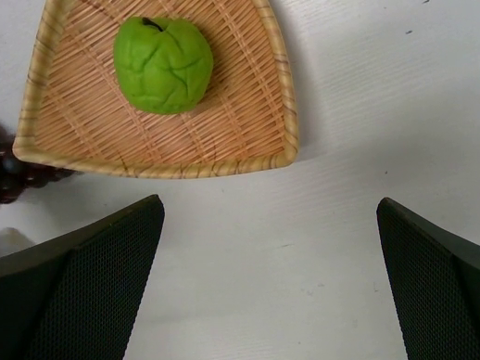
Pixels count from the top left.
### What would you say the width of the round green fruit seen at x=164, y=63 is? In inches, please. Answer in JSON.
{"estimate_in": 2.5}

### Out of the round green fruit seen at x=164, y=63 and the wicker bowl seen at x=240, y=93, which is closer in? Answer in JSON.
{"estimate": "round green fruit"}

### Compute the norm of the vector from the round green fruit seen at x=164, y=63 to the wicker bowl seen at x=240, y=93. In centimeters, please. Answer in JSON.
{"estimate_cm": 6.8}

